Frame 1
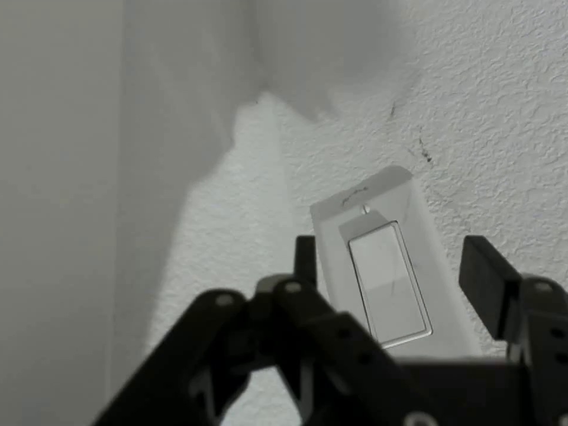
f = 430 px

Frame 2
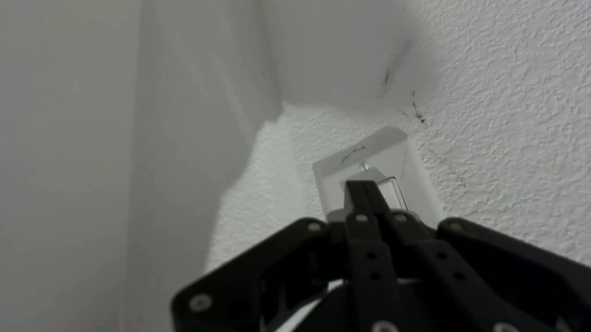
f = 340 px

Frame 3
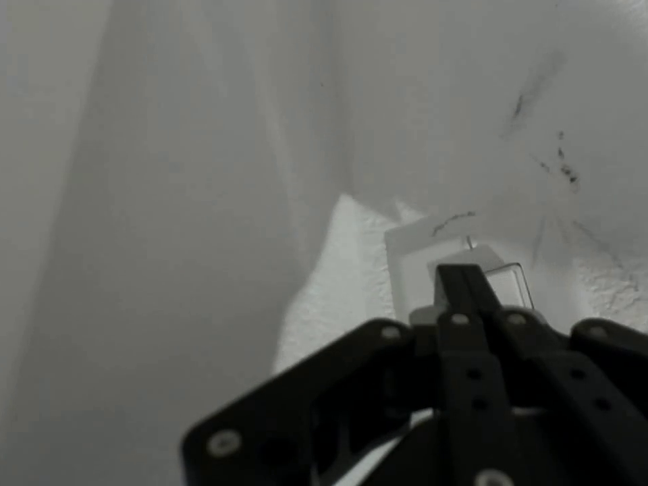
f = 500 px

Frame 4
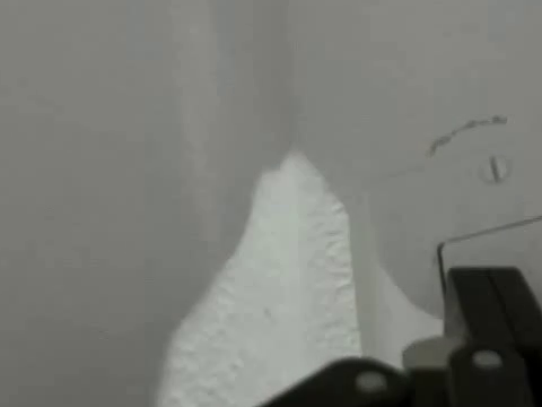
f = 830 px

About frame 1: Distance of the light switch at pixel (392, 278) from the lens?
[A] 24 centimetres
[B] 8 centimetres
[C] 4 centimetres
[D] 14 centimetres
[A] 24 centimetres

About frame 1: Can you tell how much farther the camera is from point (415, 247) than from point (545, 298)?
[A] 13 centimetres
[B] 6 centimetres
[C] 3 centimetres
[A] 13 centimetres

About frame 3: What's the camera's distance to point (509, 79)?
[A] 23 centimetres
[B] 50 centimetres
[A] 23 centimetres

